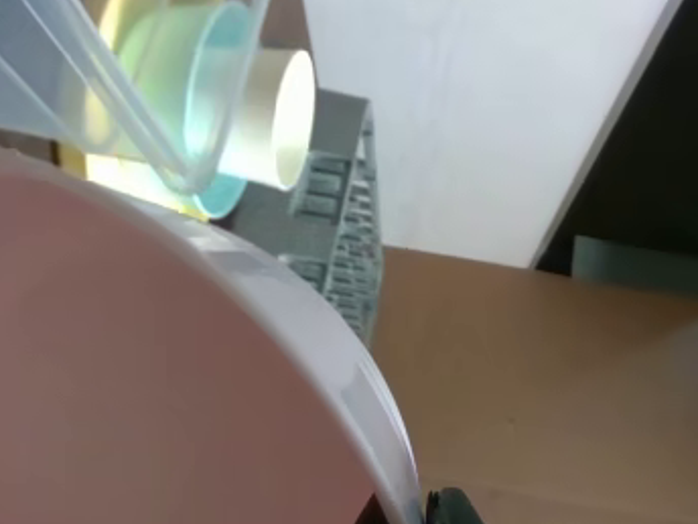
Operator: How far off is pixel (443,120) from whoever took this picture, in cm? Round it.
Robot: 87 centimeters.
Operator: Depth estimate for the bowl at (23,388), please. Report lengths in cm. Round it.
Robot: 13 centimeters.
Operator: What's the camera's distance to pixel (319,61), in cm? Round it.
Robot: 80 centimeters.
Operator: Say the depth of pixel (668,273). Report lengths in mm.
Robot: 1238 millimeters.
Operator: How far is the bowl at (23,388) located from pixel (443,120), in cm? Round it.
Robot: 79 centimeters.
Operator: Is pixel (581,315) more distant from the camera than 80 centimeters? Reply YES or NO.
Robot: YES.
